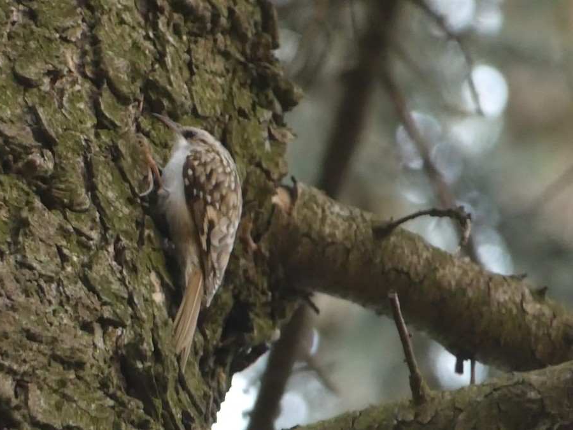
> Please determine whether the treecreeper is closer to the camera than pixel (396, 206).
yes
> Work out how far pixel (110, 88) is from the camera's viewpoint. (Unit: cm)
60.7
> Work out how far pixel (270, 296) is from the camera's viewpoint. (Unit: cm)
69.4
